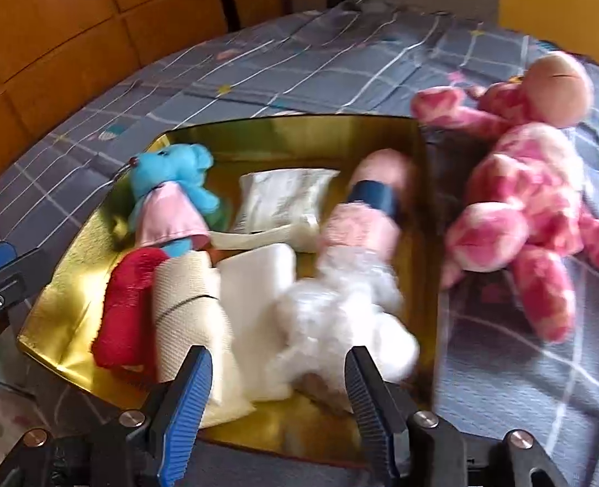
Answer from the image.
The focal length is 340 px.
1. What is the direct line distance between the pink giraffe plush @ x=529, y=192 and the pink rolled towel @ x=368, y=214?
about 11.0cm
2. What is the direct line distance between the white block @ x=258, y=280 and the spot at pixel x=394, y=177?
about 12.9cm
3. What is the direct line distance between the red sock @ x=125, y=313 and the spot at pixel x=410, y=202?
about 22.0cm
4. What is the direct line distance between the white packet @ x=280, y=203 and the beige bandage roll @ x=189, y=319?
about 11.7cm
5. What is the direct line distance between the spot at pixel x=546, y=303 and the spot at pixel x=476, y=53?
about 54.2cm
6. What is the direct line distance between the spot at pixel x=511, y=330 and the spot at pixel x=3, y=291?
about 29.2cm
